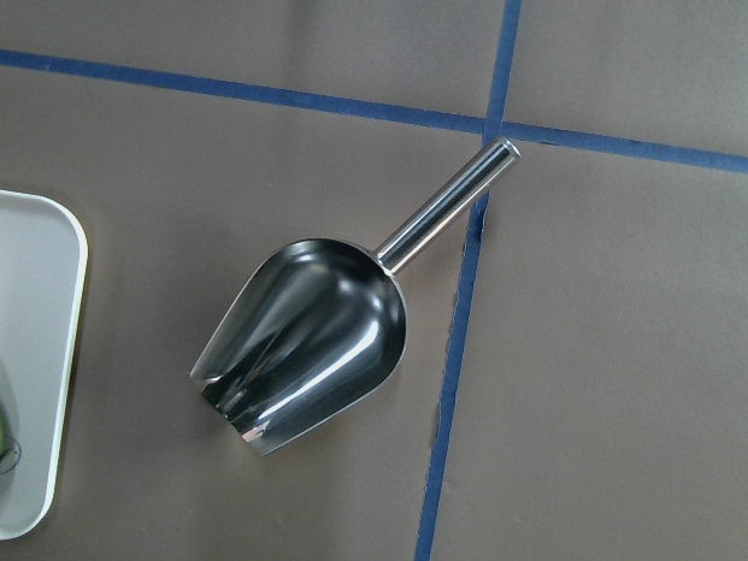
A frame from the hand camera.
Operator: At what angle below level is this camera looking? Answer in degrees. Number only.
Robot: 86
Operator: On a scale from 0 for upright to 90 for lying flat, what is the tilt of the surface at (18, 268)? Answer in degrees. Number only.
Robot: 90
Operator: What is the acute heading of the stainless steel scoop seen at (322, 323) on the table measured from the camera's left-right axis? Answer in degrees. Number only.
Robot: 47
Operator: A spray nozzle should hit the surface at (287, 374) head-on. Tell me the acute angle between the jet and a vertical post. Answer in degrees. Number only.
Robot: 8
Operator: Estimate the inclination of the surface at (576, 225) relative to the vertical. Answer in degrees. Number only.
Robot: 90
